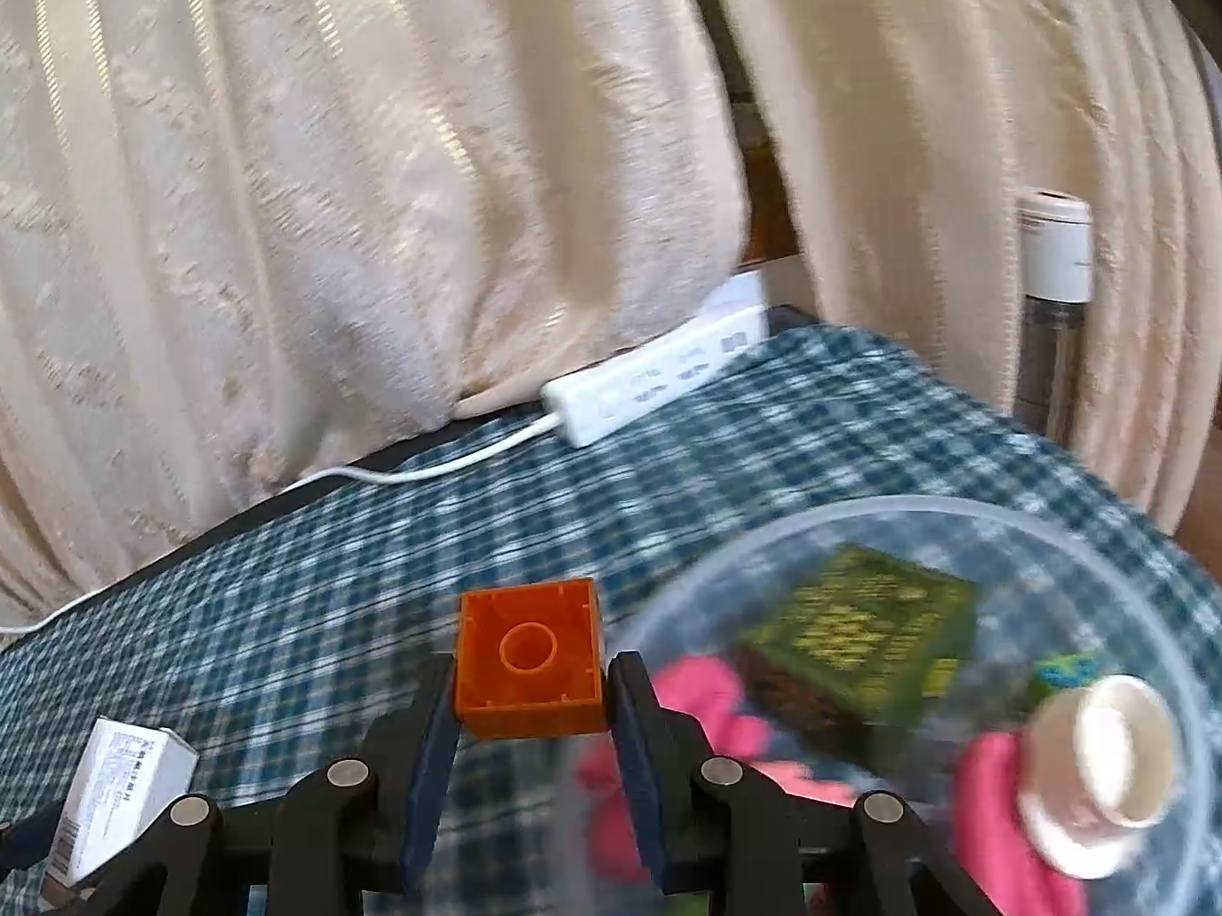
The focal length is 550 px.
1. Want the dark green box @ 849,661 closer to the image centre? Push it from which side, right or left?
Right.
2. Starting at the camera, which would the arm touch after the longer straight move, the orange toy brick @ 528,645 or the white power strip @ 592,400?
The white power strip.
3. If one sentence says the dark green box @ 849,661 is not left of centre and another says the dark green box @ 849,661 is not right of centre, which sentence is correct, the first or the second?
The first.
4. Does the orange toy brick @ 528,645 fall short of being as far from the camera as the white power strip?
Yes.
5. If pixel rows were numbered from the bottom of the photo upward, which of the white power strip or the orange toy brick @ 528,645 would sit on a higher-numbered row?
The white power strip.
